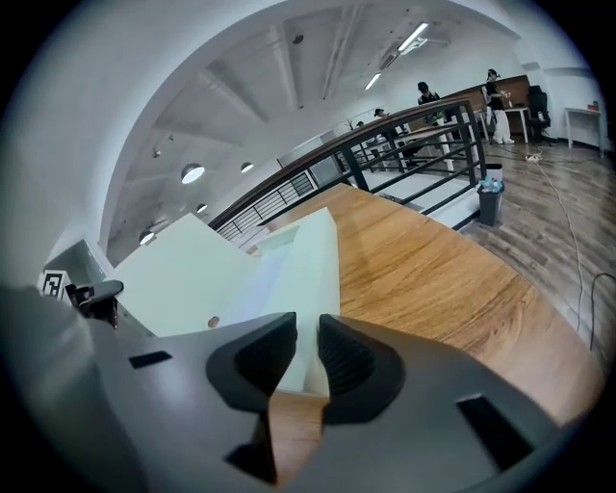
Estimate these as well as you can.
(1) The spot at (243, 116) vs the spot at (380, 266): is the first one nearer the camera? Yes or no?
Solution: No
(2) The spot at (387, 294) vs the spot at (313, 162): is the first one nearer the camera? Yes or no?
Solution: Yes
(3) The spot at (357, 210) vs the spot at (255, 174): is the first one nearer the camera? Yes or no?
Solution: Yes
(4) Estimate how far from the lens the spot at (352, 191) is.
Solution: 0.54 m
